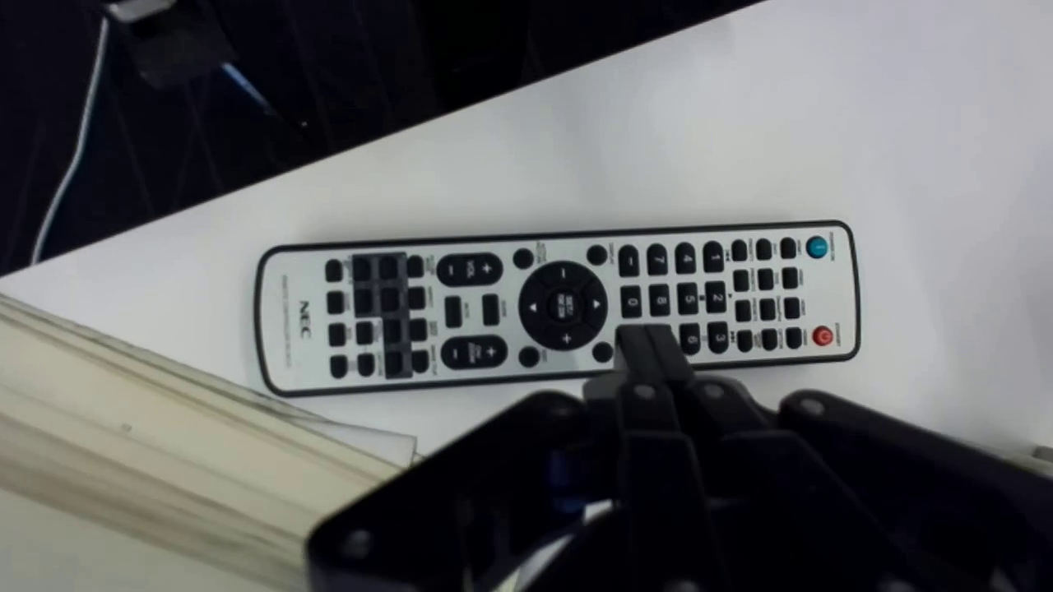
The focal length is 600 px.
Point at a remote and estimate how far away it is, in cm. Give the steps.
Location: (389, 315)
Edge pixels: (255, 322), (858, 293)
Size in pixels = sqrt((858 - 255)**2 + (322 - 293)**2) = 604 px
Actual size ~ 20.9 cm
Distance = focal length * actual size / size in pixels = 600 * 20.9 / 604 = 20.8 cm
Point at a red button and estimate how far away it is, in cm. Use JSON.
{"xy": [820, 335], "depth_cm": 21.5}
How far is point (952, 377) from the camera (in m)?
0.244
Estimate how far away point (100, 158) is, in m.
0.869
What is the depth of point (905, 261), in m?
0.243
